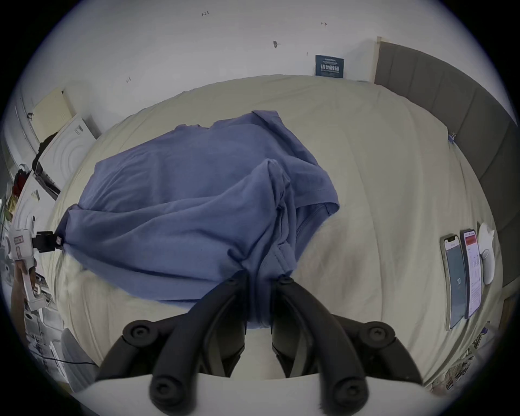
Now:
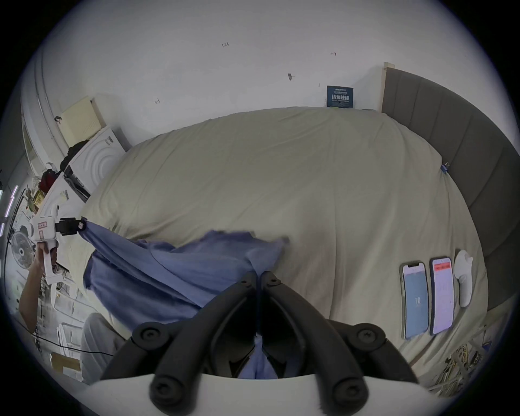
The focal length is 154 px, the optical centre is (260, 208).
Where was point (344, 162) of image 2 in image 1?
[352, 117]
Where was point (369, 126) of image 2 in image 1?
[367, 92]
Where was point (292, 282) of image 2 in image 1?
[320, 283]
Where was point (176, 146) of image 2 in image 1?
[145, 120]
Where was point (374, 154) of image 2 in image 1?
[381, 114]
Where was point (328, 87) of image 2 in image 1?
[317, 56]
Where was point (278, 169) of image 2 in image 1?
hidden
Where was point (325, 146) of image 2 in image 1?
[325, 102]
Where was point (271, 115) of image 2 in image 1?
[254, 80]
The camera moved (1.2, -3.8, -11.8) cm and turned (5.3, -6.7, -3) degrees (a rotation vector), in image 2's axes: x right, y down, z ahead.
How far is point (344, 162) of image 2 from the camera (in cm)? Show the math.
Match in image 1: (352, 117)
Lens distortion: too large to triangulate
Estimated depth ≈ 36.7 cm
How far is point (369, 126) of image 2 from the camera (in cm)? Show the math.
Match in image 1: (367, 92)
Lens distortion: too large to triangulate
Estimated depth ≈ 48.4 cm
